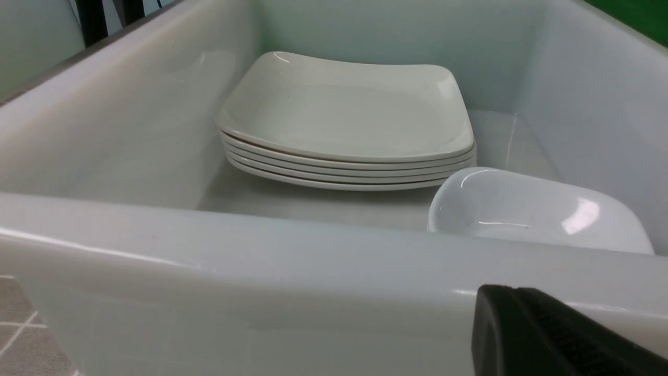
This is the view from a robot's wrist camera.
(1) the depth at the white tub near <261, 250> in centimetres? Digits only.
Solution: 14.2
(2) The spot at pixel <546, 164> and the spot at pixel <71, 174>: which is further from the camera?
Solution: spot at pixel <546, 164>
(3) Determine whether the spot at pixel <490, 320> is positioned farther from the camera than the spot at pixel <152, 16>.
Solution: no
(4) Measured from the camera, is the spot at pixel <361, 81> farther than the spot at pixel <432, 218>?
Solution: yes
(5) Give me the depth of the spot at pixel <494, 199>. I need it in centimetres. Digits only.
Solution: 32.5
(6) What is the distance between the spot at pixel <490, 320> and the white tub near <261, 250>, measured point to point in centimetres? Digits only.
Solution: 7.1
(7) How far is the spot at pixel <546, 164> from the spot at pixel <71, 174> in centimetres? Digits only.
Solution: 43.9
